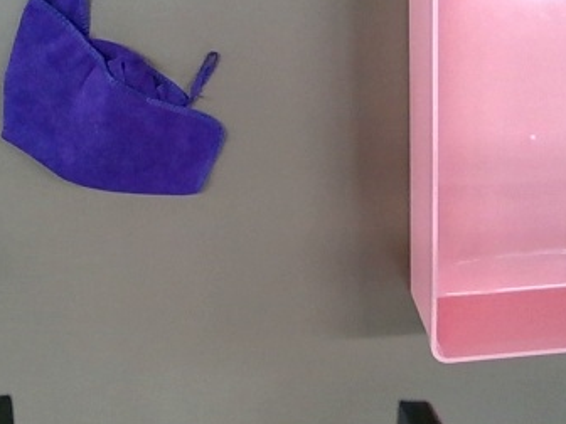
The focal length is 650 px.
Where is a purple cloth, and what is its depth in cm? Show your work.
Position in the image: (108, 115)
Edge pixels: (11, 53), (218, 154)
Span in pixels = sqrt((218 - 11)^2 + (154 - 53)^2) = 230 px
Actual span ≈ 19.6 cm
Depth = focal length * actual span / span in pixels = 650 * 19.6 / 230 = 55.4 cm
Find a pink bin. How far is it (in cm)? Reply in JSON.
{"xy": [423, 142], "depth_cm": 52.9}
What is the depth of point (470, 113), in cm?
58.2
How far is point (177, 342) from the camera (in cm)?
63.1
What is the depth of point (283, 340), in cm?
63.4
